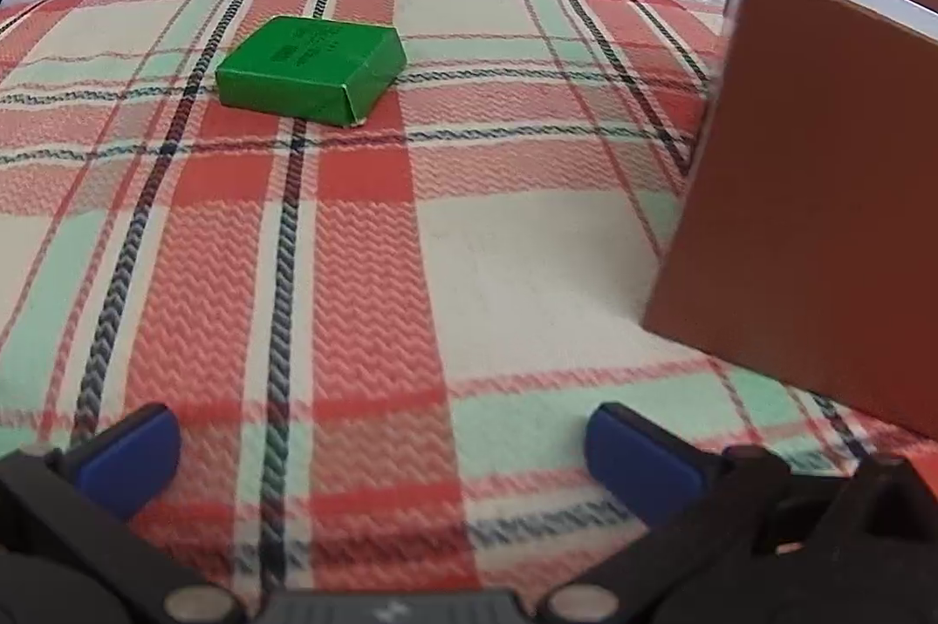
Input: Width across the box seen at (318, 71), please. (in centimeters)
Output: Roughly 7.1 cm.
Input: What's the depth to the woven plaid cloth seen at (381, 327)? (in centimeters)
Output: Roughly 16.7 cm.
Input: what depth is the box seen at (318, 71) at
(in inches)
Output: Roughly 9.6 in.
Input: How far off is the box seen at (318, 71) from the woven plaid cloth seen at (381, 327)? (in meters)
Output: Roughly 0.121 m.
